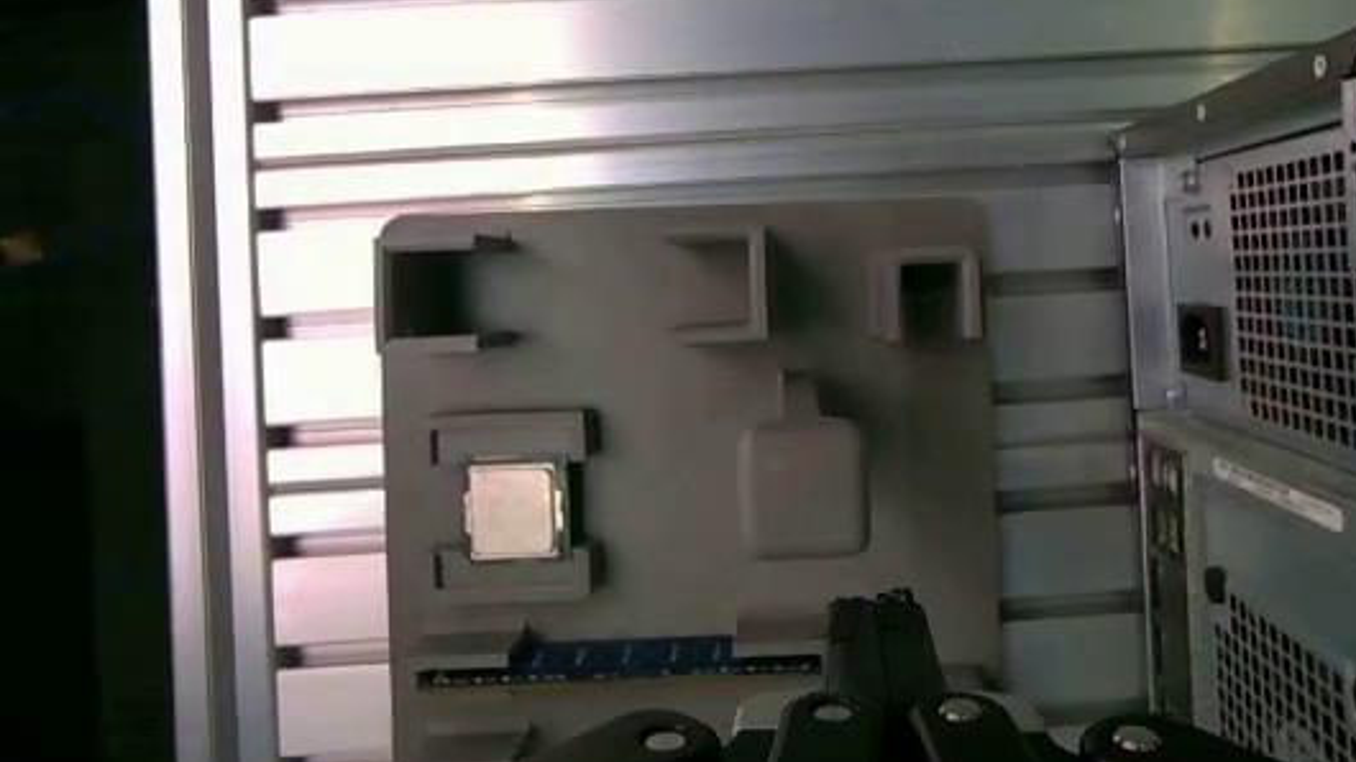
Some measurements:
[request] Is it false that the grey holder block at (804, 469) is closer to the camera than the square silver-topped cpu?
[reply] no
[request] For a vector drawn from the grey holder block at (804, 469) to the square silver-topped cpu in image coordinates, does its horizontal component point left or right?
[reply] left
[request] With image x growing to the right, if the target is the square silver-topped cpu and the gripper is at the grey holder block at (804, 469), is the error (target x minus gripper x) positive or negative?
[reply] negative
